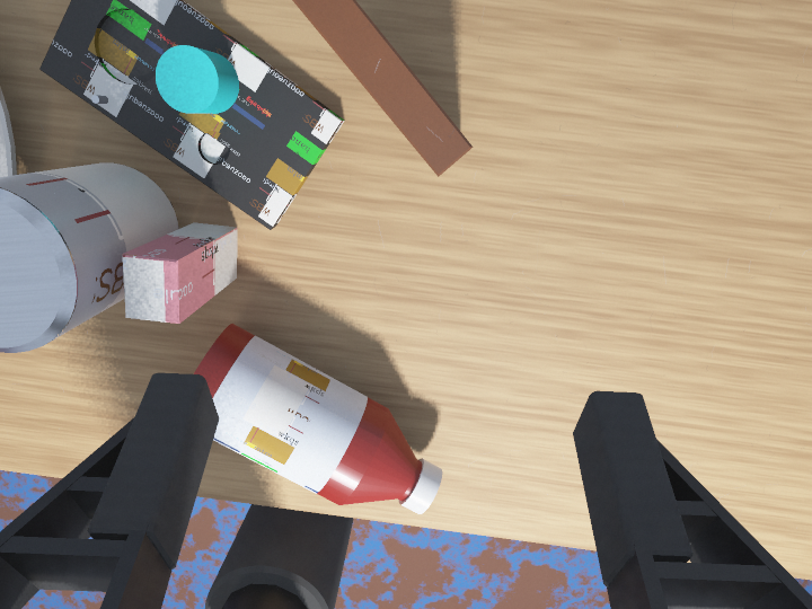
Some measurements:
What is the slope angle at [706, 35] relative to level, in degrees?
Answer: 0
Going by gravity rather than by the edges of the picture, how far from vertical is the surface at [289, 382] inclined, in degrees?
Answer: 28
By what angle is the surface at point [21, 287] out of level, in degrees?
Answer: 0
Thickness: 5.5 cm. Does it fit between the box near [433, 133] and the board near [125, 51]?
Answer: No
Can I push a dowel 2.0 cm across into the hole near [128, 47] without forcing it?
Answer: Yes
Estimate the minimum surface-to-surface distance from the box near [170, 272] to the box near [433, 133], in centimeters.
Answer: 11.6
